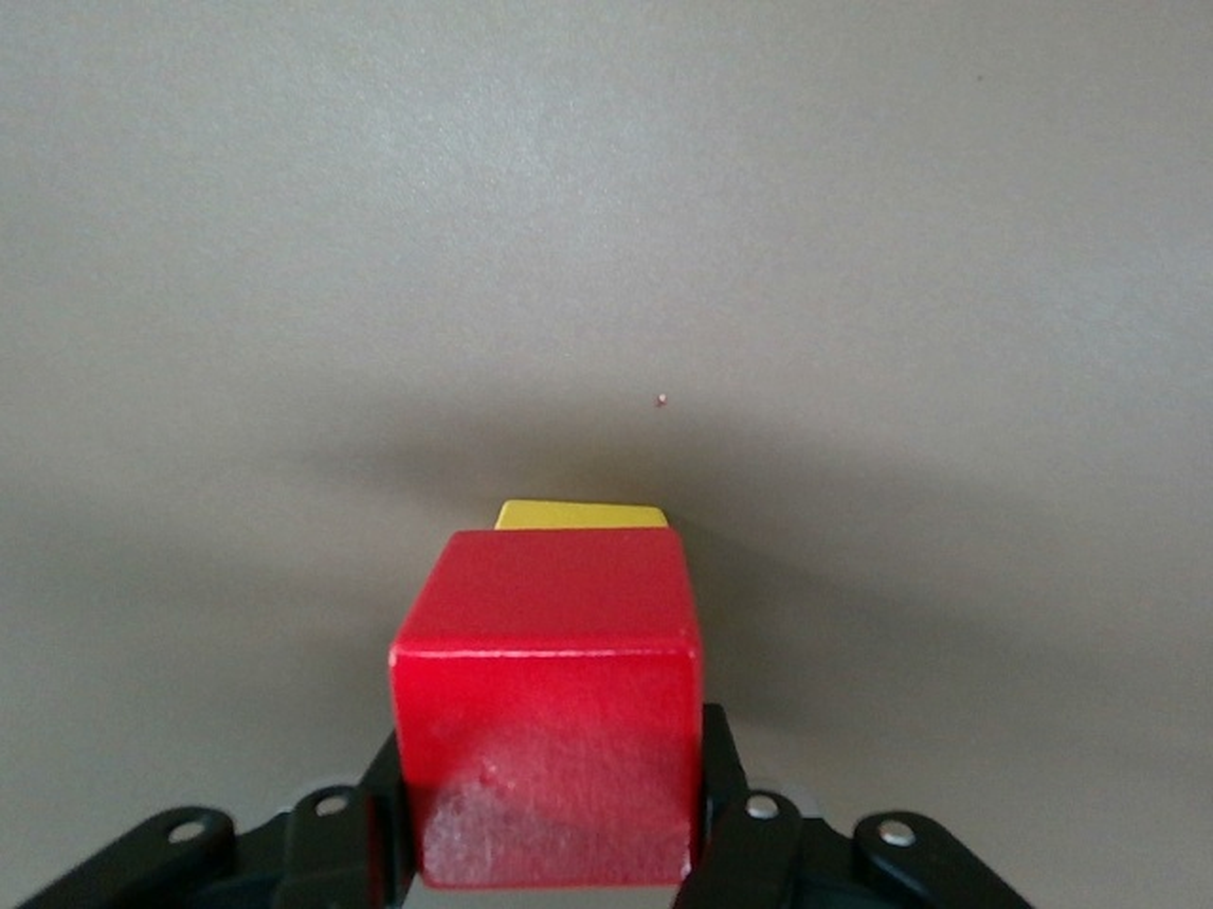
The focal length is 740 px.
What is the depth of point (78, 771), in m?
0.243
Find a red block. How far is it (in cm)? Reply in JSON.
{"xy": [550, 652], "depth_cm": 11.6}
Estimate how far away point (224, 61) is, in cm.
20.0
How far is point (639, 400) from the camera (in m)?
0.225
